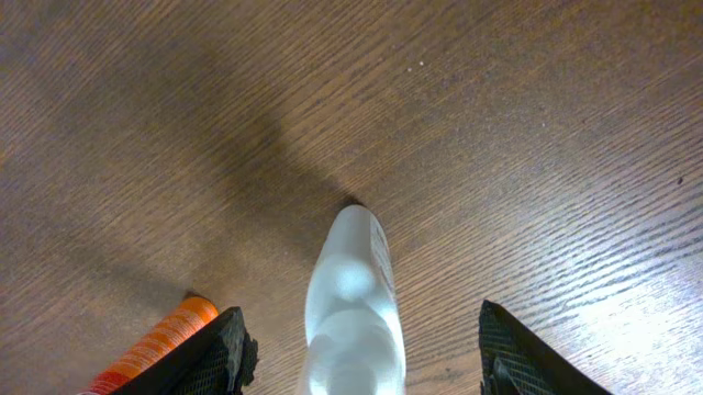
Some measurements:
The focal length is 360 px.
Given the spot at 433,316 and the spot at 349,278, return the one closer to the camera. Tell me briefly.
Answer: The spot at 349,278 is in front.
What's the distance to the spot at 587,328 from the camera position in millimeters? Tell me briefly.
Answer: Approximately 207 millimetres.
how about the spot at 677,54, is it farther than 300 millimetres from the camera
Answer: No
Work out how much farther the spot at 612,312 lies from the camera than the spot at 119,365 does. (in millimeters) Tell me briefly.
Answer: I'd say 35 millimetres.
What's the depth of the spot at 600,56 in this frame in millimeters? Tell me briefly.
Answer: I'd say 177 millimetres.
